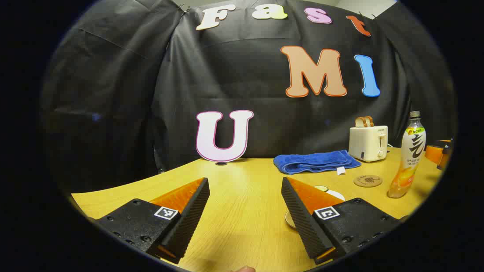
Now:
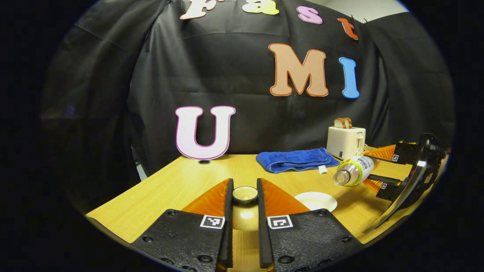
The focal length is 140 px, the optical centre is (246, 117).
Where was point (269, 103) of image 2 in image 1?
[286, 105]
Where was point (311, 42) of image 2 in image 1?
[323, 42]
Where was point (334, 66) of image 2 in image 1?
[350, 64]
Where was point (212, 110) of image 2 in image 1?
[231, 115]
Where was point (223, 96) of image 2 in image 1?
[241, 100]
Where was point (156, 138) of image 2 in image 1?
[177, 140]
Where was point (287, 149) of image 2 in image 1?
[307, 152]
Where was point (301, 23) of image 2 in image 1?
[311, 24]
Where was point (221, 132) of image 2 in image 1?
[239, 135]
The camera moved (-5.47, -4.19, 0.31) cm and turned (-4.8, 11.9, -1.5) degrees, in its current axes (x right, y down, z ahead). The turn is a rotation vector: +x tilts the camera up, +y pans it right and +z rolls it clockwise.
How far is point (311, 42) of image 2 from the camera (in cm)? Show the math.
Same point in image 1: (323, 42)
Lens distortion: too large to triangulate
Estimated depth ≈ 68.3 cm
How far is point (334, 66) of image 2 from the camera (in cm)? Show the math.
Same point in image 1: (350, 64)
Lens distortion: too large to triangulate
Estimated depth ≈ 70.9 cm
